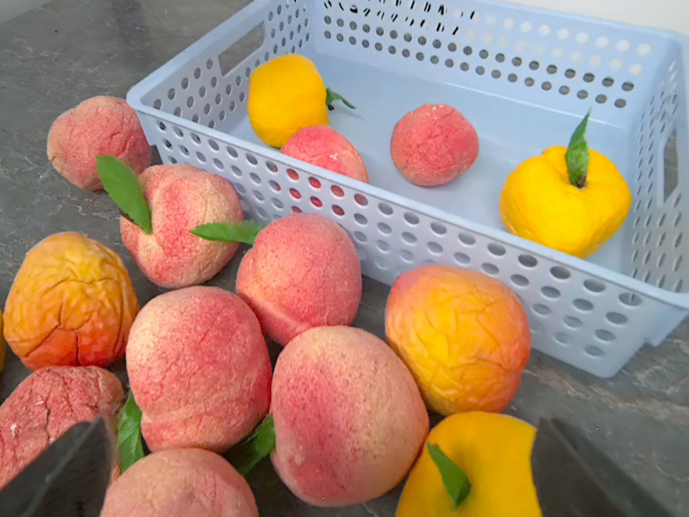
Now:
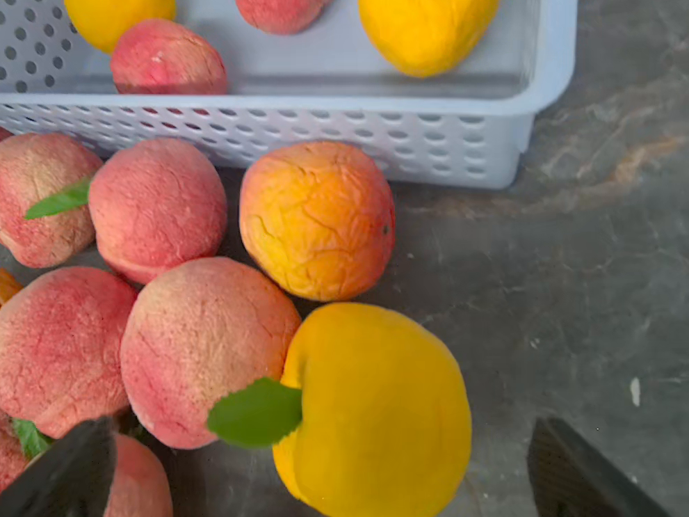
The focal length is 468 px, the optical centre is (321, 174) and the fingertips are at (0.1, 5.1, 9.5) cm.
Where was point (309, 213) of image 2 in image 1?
[482, 322]
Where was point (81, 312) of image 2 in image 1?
[240, 330]
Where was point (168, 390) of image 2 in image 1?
[336, 427]
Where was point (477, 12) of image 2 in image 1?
[608, 228]
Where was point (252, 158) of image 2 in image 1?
[388, 267]
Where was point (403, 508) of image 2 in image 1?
out of view
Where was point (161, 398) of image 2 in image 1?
[326, 433]
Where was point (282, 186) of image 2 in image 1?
[458, 292]
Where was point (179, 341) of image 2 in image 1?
[356, 386]
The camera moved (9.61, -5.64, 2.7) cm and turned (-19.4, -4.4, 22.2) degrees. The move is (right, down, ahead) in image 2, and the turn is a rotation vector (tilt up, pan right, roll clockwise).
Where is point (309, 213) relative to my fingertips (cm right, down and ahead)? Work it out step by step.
Same point in image 1: (482, 322)
Lens distortion: small
Without the rotation = (482, 322) rotated by (19.4, 4.4, -22.2) degrees = (533, 86)
Parallax in x = 533 - 309 = 224 px
Pixels from centre = 533 - 321 = 212 px
Depth = (focal length · move right - pixels from centre · move ahead) / parallax = (468 · 9.61 - 212 · 2.7) / 224 = (4497.48 - 572.4) / 224 = 3925.08 / 224 = 17.5 cm
Right of the camera ≈ -0.4 cm
Down from the camera ≈ 1.3 cm
From the fingertips = (right, down, depth) - fingertips = (-0.4, 1.3, 17.5) - (0.1, 5.1, 9.5) = (-0.5, -3.8, 8.0) cm
Would the fingertips close on that exact spot? no
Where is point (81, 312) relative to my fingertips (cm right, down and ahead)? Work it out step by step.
Same point in image 1: (240, 330)
Lens distortion: small
Without the rotation = (240, 330) rotated by (19.4, 4.4, -22.2) degrees = (311, 180)
Parallax in x = 311 - 81 = 230 px
Pixels from centre = 311 - 321 = -10 px
Depth = (focal length · move right - pixels from centre · move ahead) / parallax = (468 · 9.61 - (-10) · 2.7) / 230 = (4497.48 - (-27)) / 230 = 4524.48 / 230 = 19.7 cm
Right of the camera ≈ -10.1 cm
Down from the camera ≈ 5.4 cm
From the fingertips = (right, down, depth) - fingertips = (-10.1, 5.4, 19.7) - (0.1, 5.1, 9.5) = (-10.2, 0.3, 10.2) cm
Would the fingertips close on that exact spot? no
